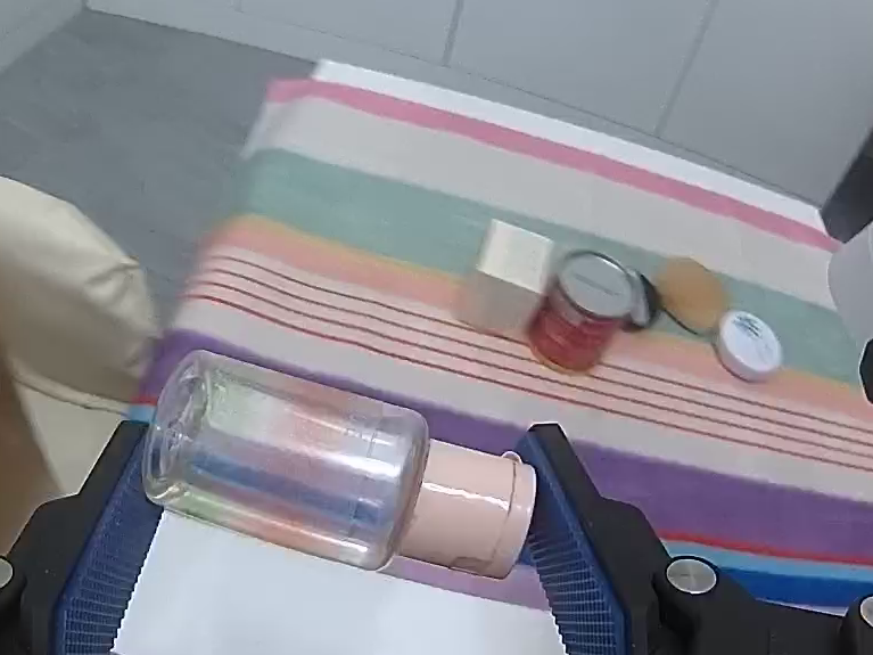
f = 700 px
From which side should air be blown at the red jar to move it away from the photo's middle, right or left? left
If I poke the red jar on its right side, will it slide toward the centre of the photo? yes
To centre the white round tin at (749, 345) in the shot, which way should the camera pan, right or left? right
